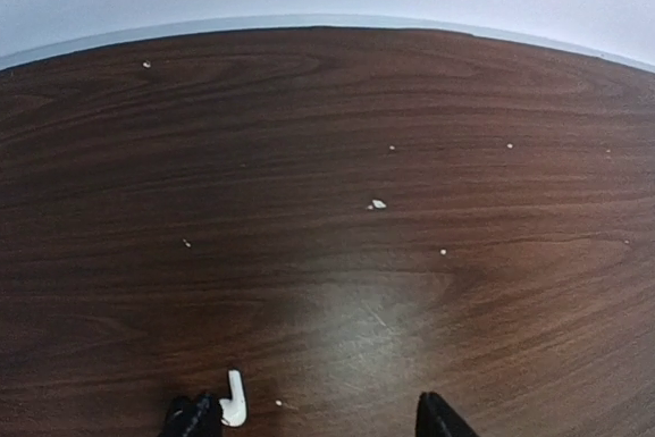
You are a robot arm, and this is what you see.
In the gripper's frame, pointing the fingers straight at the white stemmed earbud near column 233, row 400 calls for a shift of 4.7 centimeters left and 8.7 centimeters down.
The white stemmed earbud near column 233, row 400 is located 12.2 centimeters from the end effector's fingertips.
